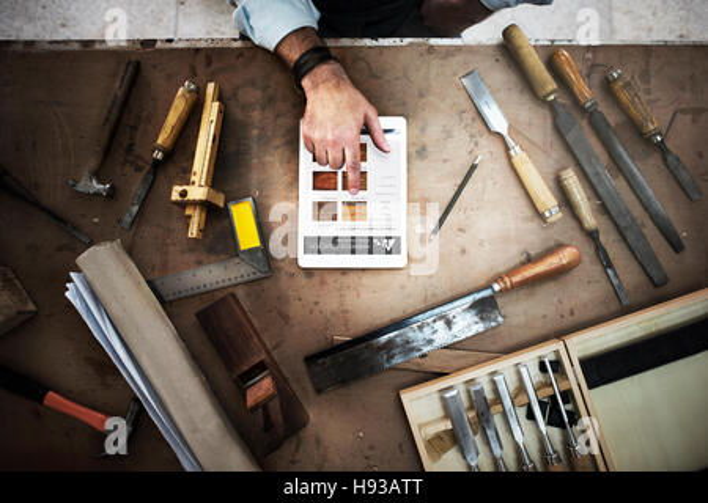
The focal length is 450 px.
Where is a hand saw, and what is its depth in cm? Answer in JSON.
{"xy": [428, 327], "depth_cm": 66.8}
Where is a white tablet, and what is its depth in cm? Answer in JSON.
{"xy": [356, 214], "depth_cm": 69.2}
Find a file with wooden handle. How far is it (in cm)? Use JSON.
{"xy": [589, 161], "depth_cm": 68.6}
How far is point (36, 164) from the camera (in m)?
0.700
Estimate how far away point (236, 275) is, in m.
0.683
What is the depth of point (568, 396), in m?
0.642
